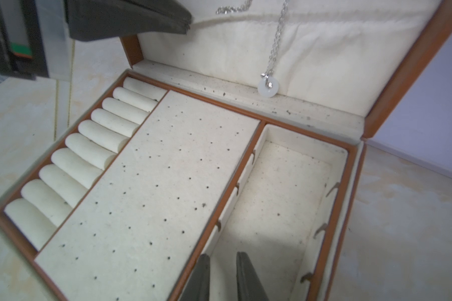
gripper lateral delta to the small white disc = Right: 1.4 in
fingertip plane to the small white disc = 3.2 in
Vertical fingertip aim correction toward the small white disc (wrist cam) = Up
